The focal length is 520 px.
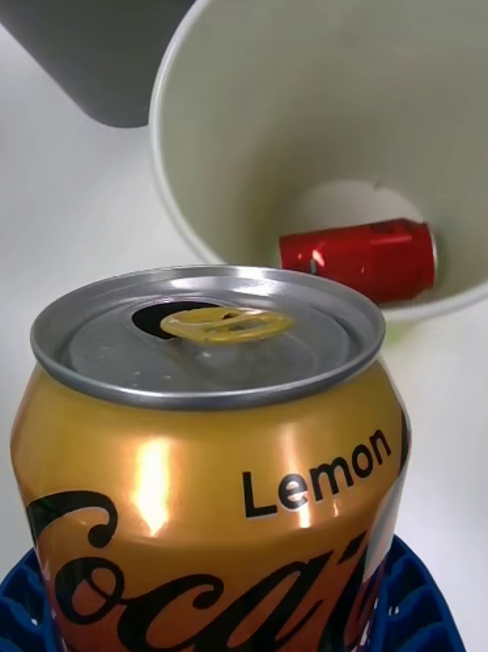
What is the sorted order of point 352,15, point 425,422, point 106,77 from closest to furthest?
point 352,15
point 425,422
point 106,77

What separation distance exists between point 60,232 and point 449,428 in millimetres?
418

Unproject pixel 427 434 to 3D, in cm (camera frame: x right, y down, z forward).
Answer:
(15.2, 9.0, 42.8)

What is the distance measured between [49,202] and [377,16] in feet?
1.218

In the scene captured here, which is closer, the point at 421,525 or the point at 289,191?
the point at 421,525

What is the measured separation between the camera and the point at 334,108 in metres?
0.383

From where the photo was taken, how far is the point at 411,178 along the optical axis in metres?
0.436

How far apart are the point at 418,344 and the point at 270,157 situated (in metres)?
0.198

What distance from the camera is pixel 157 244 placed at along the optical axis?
51.4cm

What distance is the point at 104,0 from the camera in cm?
38.3

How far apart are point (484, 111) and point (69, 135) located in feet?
1.366

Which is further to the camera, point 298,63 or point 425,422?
point 425,422

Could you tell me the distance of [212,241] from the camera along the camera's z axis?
0.961 feet

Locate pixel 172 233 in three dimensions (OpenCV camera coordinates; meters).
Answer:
(-0.071, -0.090, 0.514)

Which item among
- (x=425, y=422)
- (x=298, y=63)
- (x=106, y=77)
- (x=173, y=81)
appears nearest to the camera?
(x=173, y=81)

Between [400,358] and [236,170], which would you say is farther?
[400,358]

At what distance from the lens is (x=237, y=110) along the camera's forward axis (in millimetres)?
331

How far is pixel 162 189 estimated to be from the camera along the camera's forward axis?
0.829ft

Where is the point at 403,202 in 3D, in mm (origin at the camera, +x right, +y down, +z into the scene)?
(137, -106, 459)

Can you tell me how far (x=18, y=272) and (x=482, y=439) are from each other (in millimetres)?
465

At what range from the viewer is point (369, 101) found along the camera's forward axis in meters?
0.377

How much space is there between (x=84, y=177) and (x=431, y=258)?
1.182 ft

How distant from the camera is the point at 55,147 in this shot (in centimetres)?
56.2
